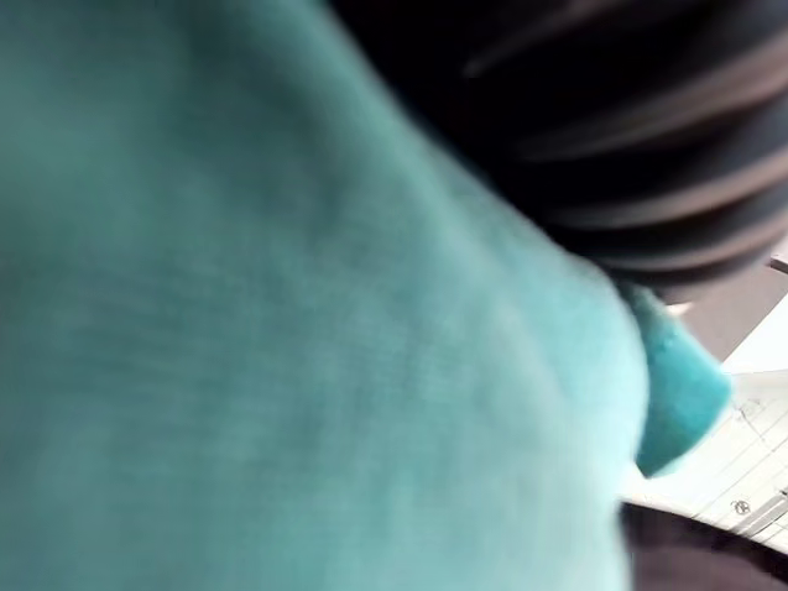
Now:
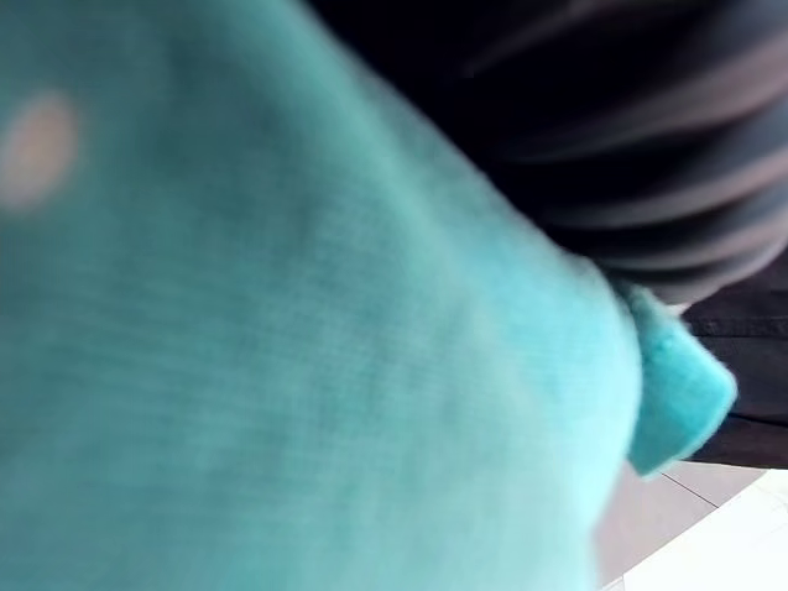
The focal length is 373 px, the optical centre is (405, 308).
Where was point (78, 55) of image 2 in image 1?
out of view
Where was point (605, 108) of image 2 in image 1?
on the gripper
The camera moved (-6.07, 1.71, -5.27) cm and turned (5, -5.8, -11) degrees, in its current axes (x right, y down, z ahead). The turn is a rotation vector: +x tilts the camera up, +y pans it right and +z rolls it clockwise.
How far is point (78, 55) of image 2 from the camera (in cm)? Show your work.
In image 1: out of view, so can't triangulate
Depth by eye ≈ 3.8 cm
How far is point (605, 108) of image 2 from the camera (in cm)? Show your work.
In image 1: it moves with the camera, so can't triangulate
Depth by eye ≈ 5.2 cm
